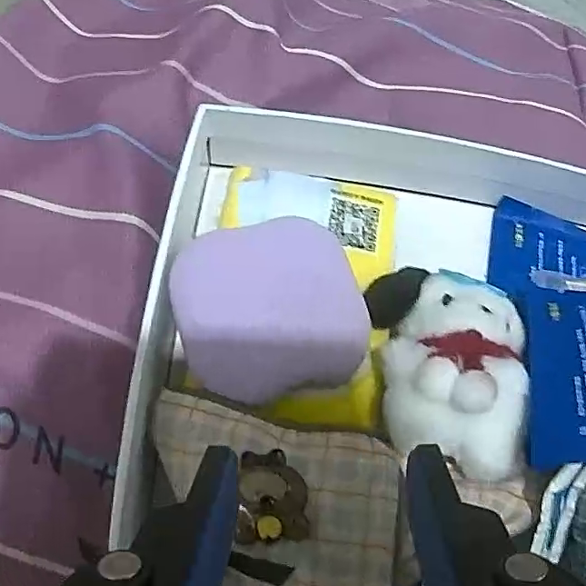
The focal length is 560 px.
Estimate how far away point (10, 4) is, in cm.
41.0
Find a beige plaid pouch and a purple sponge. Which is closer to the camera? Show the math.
Beige plaid pouch: pixel (326, 569), depth ≈ 14.3 cm
Purple sponge: pixel (267, 314), depth ≈ 17.8 cm
Compare the depths: 14.3 < 17.8
Closer to the camera: beige plaid pouch
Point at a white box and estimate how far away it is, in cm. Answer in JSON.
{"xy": [181, 233], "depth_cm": 19.1}
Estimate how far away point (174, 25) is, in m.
0.253
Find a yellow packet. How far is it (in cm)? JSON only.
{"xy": [358, 401], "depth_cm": 18.5}
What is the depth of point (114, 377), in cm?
18.0
